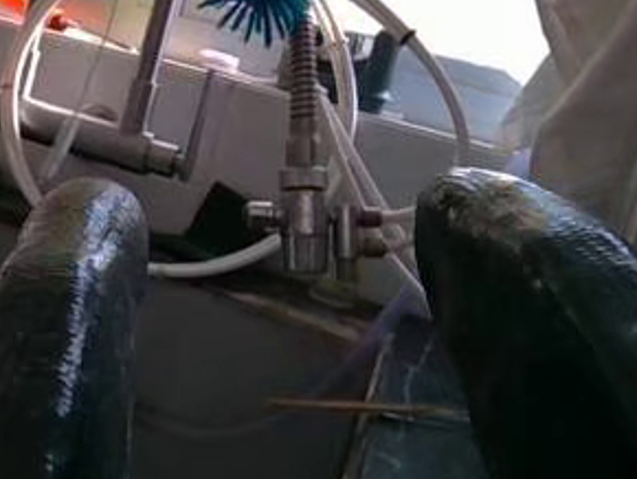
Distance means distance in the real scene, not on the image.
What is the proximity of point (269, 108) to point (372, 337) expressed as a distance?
0.589 feet

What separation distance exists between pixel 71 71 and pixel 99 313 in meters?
0.60

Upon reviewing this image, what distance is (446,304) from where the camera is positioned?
98mm

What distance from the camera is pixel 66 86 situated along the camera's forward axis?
632mm

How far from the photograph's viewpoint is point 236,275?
0.58m

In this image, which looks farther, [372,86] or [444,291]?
[372,86]

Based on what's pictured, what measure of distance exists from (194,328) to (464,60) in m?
0.28

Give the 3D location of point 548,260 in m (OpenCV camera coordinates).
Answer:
(0.019, 0.002, 0.077)

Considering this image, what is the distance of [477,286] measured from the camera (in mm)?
88

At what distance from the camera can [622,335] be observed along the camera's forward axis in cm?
6.9

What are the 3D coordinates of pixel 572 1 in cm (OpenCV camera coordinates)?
(13.3, -12.7, 46.8)

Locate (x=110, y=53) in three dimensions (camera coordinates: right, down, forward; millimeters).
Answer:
(-158, -141, 632)

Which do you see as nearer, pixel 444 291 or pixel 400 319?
pixel 444 291

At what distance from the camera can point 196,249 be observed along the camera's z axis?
60.0 cm

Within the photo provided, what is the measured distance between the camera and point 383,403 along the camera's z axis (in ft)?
1.40

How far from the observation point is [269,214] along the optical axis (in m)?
0.43

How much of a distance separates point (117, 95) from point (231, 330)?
19.5cm

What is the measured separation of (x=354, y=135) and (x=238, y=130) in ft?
0.27

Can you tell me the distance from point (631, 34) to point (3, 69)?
436 millimetres

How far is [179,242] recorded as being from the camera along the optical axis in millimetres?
603
